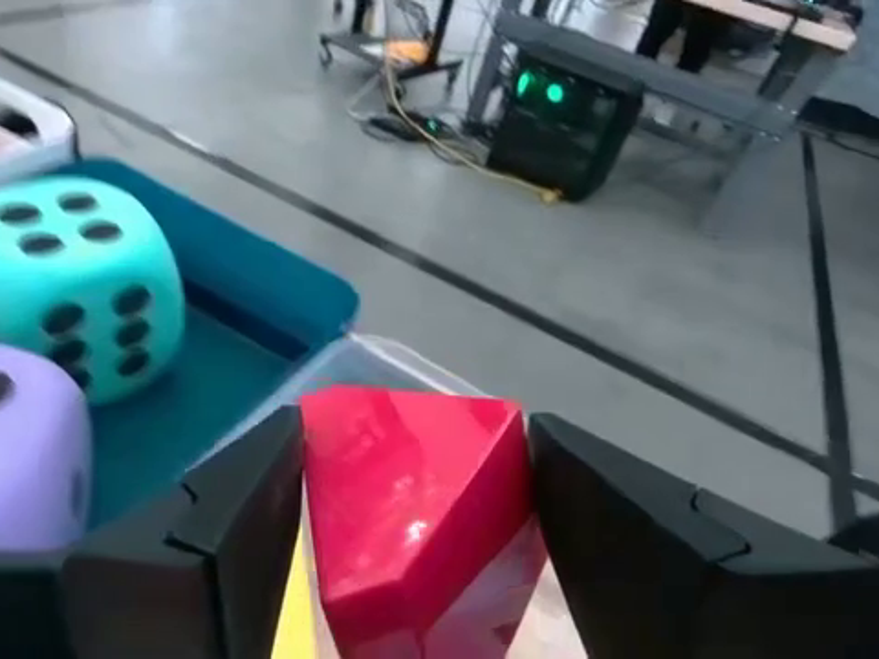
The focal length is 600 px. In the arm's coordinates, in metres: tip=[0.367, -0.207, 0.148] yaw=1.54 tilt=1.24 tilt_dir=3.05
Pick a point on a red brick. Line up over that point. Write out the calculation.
Red brick: at (414, 495)
Going straight down, the gripper lands at: (418, 433)
Offset right in the picture ≈ -0.004 m
Offset up in the picture ≈ -0.020 m
Picture right, in the arm's axes = (cos(yaw), sin(yaw)) = (cos(1.54), sin(1.54)) = (0.031, 1.000)
Picture up, in the arm's axes = (-sin(yaw), cos(yaw)) = (-1.000, 0.031)
Move = offset right * picture right + offset up * picture up = -0.004 * (0.031, 1.000) + (-0.020) * (-1.000, 0.031) = (0.020, -0.005) m
Goal = tip + move = (0.367, -0.207) + (0.020, -0.005) = (0.387, -0.212) m
Length of the move = sqrt(0.020^2 + (-0.005)^2) = 0.021 m
Lined up to begin with (within 0.02 m)? 0.021 >= 0.02, so no
